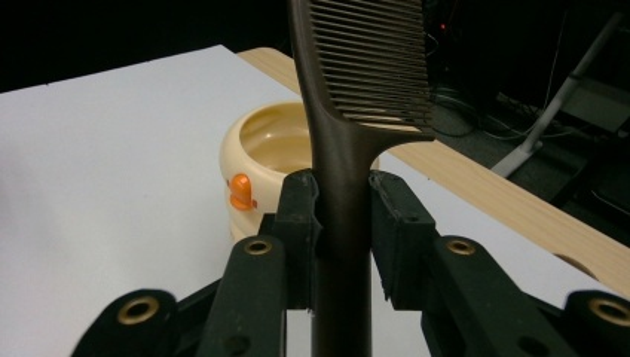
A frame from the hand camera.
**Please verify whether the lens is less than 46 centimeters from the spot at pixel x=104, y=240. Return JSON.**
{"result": true}

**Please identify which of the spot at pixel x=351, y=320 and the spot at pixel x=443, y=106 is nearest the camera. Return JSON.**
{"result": "spot at pixel x=351, y=320"}

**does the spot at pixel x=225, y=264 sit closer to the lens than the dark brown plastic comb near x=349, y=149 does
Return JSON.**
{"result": false}

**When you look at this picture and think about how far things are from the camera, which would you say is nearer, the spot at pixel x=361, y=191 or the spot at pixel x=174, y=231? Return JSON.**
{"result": "spot at pixel x=361, y=191"}

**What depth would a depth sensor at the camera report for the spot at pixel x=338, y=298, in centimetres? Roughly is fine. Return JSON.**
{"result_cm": 8}

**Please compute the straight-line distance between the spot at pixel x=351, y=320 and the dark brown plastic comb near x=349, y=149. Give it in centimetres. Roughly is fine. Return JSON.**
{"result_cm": 4}

